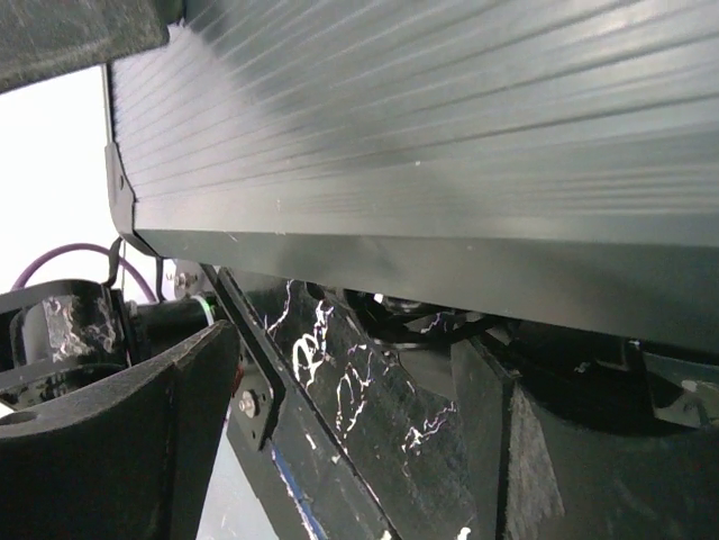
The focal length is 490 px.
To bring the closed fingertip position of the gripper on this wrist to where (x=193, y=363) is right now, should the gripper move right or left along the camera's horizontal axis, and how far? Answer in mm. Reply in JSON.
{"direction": "left", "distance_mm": 32}

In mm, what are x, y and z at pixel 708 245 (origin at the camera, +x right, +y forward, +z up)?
(29, 39, 2)

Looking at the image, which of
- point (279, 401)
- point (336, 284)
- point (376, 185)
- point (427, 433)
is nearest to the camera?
point (376, 185)

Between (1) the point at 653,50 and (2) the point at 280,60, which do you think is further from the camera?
(2) the point at 280,60

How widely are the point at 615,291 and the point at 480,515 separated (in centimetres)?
8.0

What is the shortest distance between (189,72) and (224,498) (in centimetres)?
40.7

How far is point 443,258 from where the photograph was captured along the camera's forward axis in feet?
0.220

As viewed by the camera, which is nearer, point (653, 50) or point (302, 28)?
point (653, 50)

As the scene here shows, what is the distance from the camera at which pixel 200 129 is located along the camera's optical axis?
5.16 inches

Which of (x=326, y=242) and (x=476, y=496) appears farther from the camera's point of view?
(x=476, y=496)

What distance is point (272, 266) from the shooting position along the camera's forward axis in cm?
11.6

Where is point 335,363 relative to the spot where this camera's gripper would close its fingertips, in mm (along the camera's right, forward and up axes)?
(-8, 120, -33)

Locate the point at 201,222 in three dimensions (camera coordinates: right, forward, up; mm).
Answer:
(-43, 135, 13)

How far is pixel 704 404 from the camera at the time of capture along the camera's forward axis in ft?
0.300

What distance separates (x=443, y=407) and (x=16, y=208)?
565mm

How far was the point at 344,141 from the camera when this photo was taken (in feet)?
0.261

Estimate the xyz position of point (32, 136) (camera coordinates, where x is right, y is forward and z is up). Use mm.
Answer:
(-350, 522, 142)

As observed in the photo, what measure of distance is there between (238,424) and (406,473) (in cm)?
19.8

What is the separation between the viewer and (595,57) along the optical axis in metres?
0.047

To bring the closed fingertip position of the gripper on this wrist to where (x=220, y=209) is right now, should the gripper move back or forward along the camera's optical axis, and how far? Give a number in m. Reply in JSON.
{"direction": "back", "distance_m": 0.026}

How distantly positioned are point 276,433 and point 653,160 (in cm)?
33.6

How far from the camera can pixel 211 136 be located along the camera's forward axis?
0.124 metres

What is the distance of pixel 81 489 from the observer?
66mm

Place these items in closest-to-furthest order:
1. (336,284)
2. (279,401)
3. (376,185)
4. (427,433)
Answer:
(376,185) → (336,284) → (427,433) → (279,401)

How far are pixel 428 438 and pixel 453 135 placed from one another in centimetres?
17.9

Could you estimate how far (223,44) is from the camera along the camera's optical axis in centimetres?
11.5

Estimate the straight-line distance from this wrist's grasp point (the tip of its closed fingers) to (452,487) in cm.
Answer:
10.2
